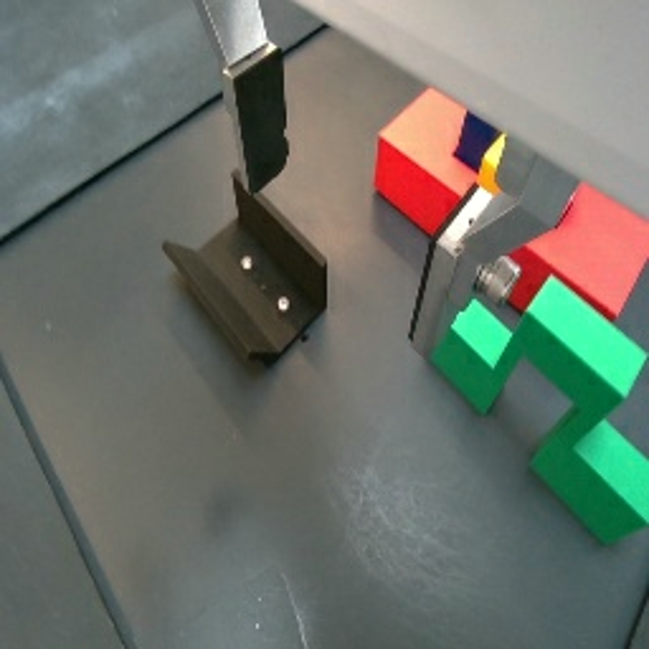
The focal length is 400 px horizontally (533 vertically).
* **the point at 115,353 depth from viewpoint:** 0.34 m
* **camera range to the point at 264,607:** 0.26 m
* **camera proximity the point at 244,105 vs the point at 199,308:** the point at 244,105
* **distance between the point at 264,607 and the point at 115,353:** 0.20 m
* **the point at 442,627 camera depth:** 0.25 m
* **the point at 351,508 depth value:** 0.28 m
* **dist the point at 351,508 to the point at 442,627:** 0.08 m
